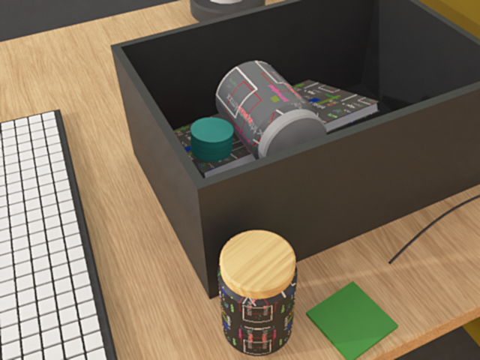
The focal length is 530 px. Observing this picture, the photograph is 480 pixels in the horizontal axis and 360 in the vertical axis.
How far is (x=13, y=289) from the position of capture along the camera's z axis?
56.2cm

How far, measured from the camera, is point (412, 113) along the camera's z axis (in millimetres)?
516

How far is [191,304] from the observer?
0.56 m

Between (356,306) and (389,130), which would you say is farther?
(356,306)

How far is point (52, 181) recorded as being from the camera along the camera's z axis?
67.7 centimetres

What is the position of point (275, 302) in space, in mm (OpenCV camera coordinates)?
(30, 105, 454)

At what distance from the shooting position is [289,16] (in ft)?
2.27

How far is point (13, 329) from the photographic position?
529 mm

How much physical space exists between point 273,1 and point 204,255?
2.246 feet

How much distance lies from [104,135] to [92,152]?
0.04 meters

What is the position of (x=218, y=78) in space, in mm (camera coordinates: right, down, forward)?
(-28, -134, 704)

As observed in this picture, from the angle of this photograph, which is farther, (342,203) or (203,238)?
(342,203)

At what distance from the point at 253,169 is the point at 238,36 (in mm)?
274

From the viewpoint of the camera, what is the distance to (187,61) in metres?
0.67

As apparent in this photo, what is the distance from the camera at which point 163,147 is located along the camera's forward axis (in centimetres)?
52.5

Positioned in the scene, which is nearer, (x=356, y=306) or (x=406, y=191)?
(x=356, y=306)
